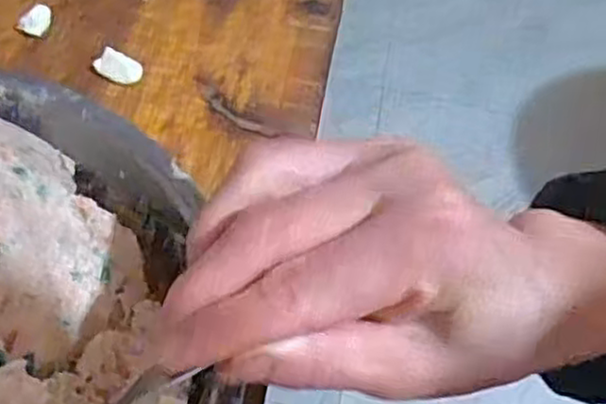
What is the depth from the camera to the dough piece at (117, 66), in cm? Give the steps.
Edge pixels: (96, 58), (140, 81)
Real size parallel to the image plane ≈ 3.2 cm
Size in pixels = √((140 - 96)² + (81 - 58)²) = 50 px
Focal length ≈ 730 px
Distance from the camera = focal length × real size / size in pixels = 730 × 3.2 / 50 = 46.7 cm
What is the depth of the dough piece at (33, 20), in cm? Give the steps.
Edge pixels: (43, 4), (28, 36)
Real size parallel to the image plane ≈ 2.3 cm
Size in pixels = √((43 - 28)² + (36 - 4)²) = 35 px
Distance from the camera = focal length × real size / size in pixels = 730 × 2.3 / 35 = 48.0 cm
